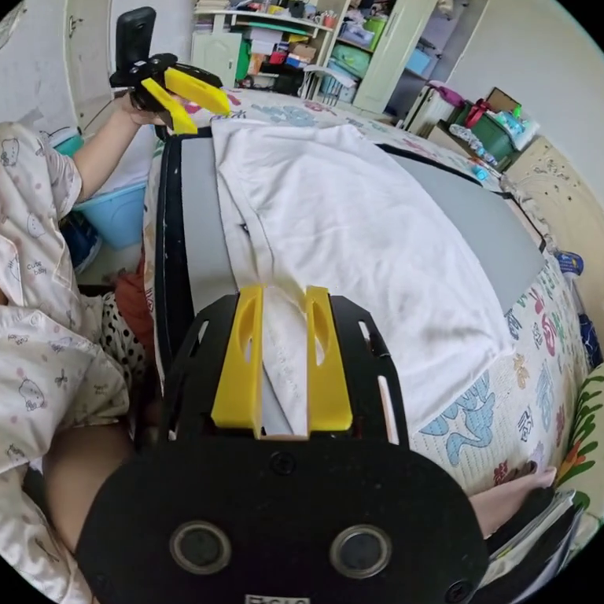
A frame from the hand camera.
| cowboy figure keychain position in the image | not in view |
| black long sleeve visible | NO |
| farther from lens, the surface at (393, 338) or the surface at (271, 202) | the surface at (271, 202) |
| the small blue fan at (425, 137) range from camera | no small blue fan visible |
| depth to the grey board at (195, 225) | 0.28 metres |
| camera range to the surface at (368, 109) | 2.42 metres |
